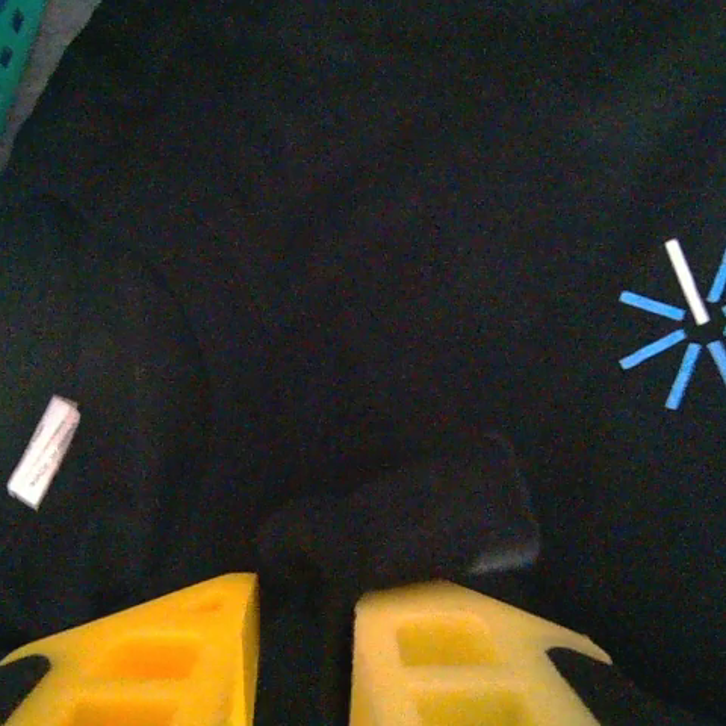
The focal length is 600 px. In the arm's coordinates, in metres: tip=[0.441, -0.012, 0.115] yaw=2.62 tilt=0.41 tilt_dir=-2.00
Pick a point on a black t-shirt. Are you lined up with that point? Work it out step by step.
Black t-shirt: at (418, 227)
Where the gripper would land: (312, 459)
Error right in the picture: about 0.034 m
Error up in the picture: about 0.071 m
Picture right, in the arm's axes = (cos(yaw), sin(yaw)) = (cos(2.62), sin(2.62)) = (-0.867, 0.498)
Picture up, in the arm's axes = (-sin(yaw), cos(yaw)) = (-0.498, -0.867)
Move = error right * picture right + error up * picture up = 0.034 * (-0.867, 0.498) + 0.071 * (-0.498, -0.867) = (-0.065, -0.045) m
Goal = tip + move = (0.441, -0.012) + (-0.065, -0.045) = (0.376, -0.057) m
Distance to move = sqrt((-0.065)^2 + (-0.045)^2) = 0.079 m
Lined up (within 0.02 m)? 0.079 >= 0.02, so no
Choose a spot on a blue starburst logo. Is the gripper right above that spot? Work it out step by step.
Blue starburst logo: at (698, 321)
Where the gripper would land: (312, 459)
Error right in the picture: about 0.116 m
Error up in the picture: about 0.041 m
Picture right, in the arm's axes = (cos(yaw), sin(yaw)) = (cos(2.62), sin(2.62)) = (-0.867, 0.498)
Picture up, in the arm's axes = (-sin(yaw), cos(yaw)) = (-0.498, -0.867)
Move = error right * picture right + error up * picture up = 0.116 * (-0.867, 0.498) + 0.041 * (-0.498, -0.867) = (-0.121, 0.022) m
Goal = tip + move = (0.441, -0.012) + (-0.121, 0.022) = (0.320, 0.010) m
Distance to move = sqrt((-0.121)^2 + 0.022^2) = 0.123 m
Lined up (within 0.02 m)? 0.123 >= 0.02, so no
